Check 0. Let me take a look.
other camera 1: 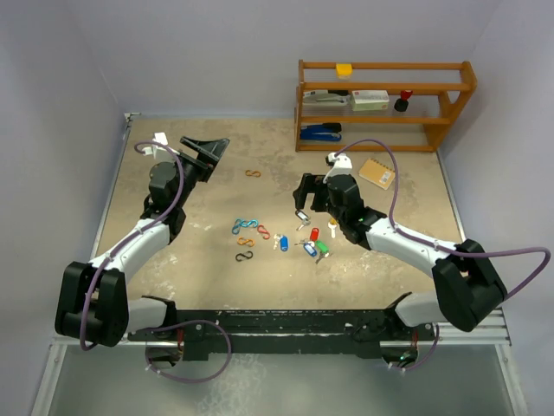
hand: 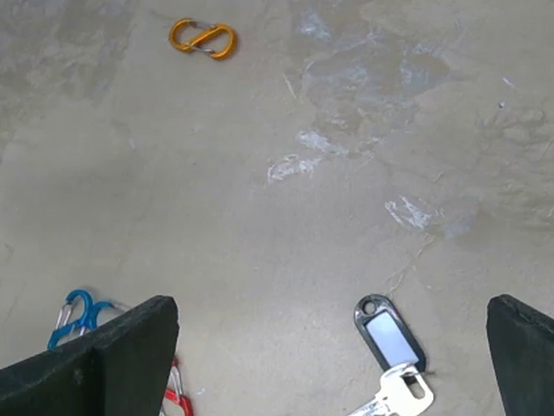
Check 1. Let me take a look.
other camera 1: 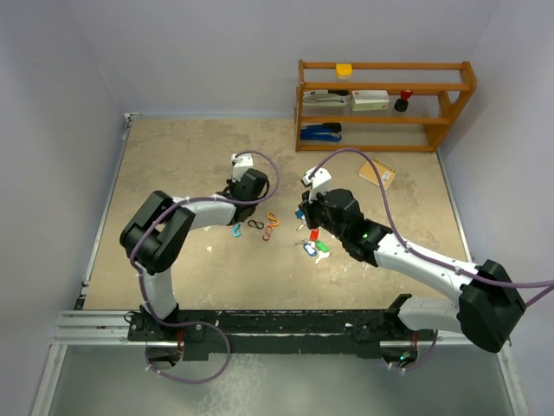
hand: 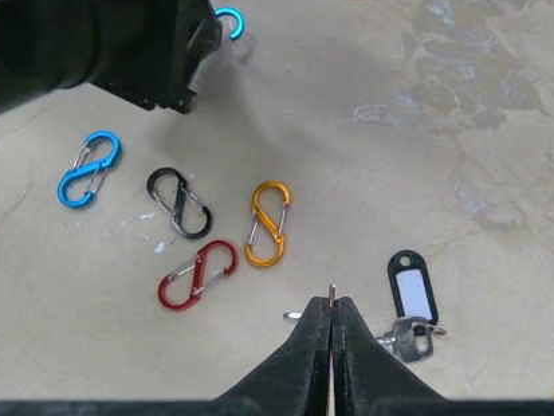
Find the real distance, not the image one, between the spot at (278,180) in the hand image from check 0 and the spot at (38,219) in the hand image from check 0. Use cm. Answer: About 18.2 cm.
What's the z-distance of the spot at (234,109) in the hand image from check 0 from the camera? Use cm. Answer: Its depth is about 33.3 cm.
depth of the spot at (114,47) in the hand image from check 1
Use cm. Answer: The camera is 21.1 cm from the spot at (114,47) in the hand image from check 1.
